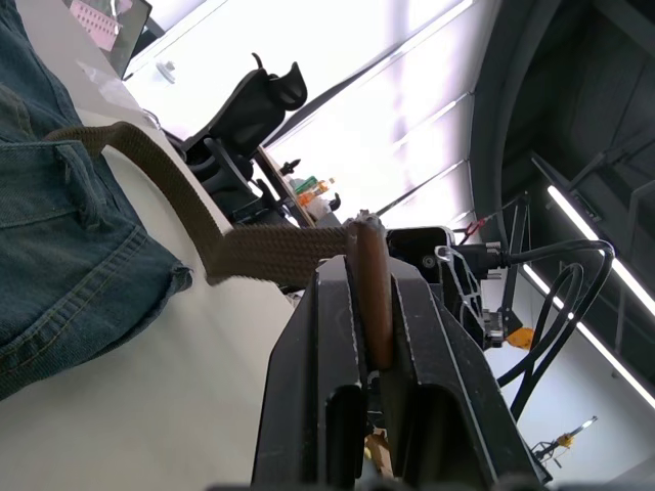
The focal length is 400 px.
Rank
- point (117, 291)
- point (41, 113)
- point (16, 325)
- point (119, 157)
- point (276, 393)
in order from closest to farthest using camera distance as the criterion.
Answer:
1. point (276, 393)
2. point (16, 325)
3. point (117, 291)
4. point (41, 113)
5. point (119, 157)

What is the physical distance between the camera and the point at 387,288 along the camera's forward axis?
0.242ft

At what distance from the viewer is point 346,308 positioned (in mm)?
70

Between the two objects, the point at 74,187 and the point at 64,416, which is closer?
the point at 64,416

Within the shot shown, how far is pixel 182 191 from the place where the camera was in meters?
0.422

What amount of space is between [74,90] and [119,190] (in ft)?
0.505

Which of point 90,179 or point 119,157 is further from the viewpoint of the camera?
point 119,157

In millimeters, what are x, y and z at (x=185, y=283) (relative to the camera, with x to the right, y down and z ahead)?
(-110, 30, 315)

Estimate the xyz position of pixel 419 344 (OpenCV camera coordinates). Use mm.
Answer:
(15, 16, 64)

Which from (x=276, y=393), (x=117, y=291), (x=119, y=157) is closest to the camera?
(x=276, y=393)

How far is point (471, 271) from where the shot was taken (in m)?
0.221

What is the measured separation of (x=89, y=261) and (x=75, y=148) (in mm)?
91

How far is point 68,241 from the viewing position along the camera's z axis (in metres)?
0.227

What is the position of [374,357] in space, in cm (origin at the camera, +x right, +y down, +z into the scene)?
(0.8, 1.9, 6.9)

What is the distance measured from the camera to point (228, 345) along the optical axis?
0.358m

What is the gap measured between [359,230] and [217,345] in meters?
0.293

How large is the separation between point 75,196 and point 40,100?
129 mm

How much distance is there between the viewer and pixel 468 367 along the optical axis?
0.206ft

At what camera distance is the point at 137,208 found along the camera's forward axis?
14.22 inches

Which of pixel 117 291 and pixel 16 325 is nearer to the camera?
pixel 16 325

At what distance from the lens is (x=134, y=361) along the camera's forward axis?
235mm

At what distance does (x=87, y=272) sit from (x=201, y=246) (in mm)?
195
